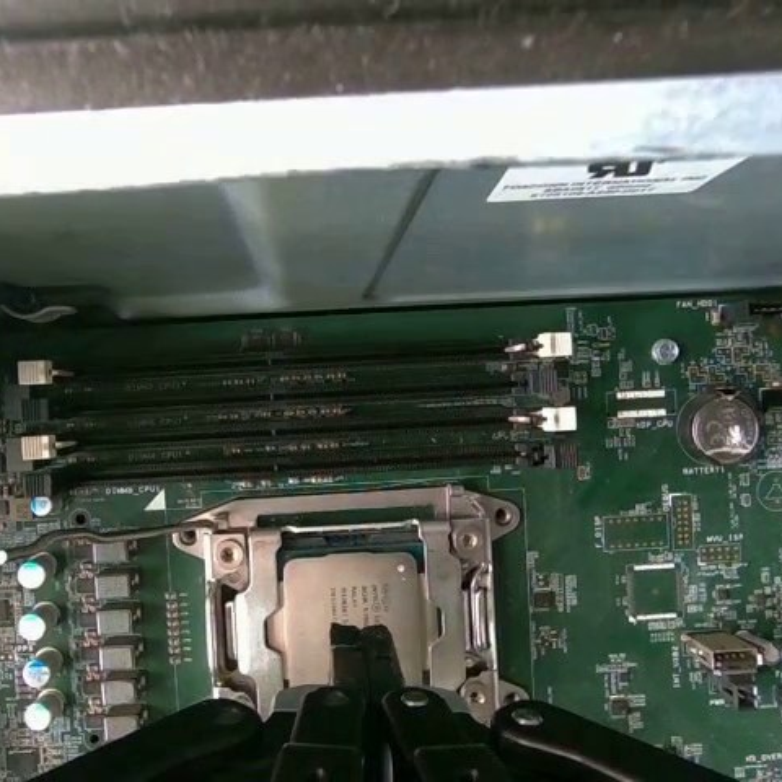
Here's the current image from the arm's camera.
Please check if the coin battery's width goes beyond 1 centimetre. Return JSON. Answer: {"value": true}
Range to the cpu cover? (in cm) Return JSON. Answer: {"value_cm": 18.5}
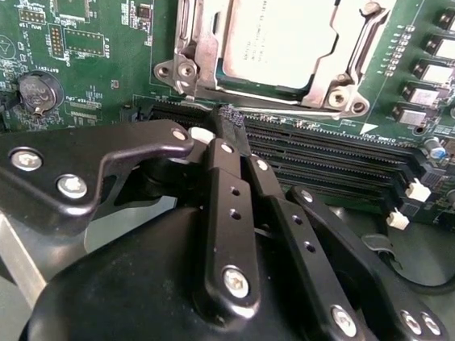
Range to the cpu cover? (in cm) Return JSON. Answer: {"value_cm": 13.6}
